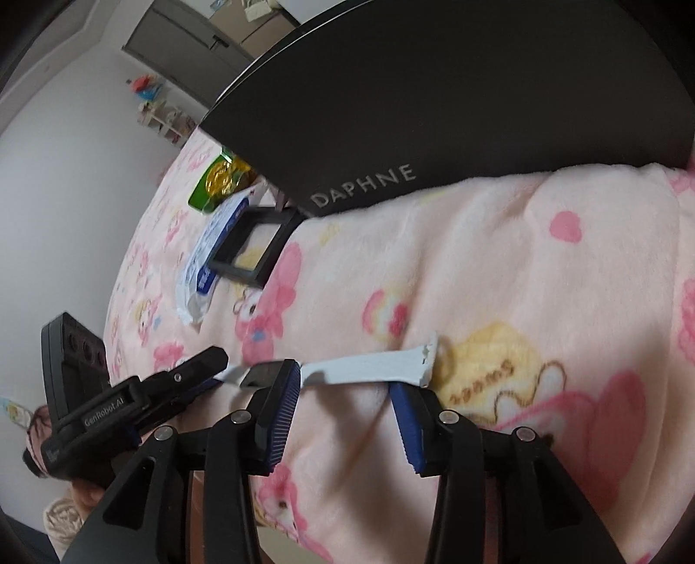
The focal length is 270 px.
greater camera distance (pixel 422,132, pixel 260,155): pixel 260,155
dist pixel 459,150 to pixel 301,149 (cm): 8.4
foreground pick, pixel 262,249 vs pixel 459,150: pixel 459,150
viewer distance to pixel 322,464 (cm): 11.3
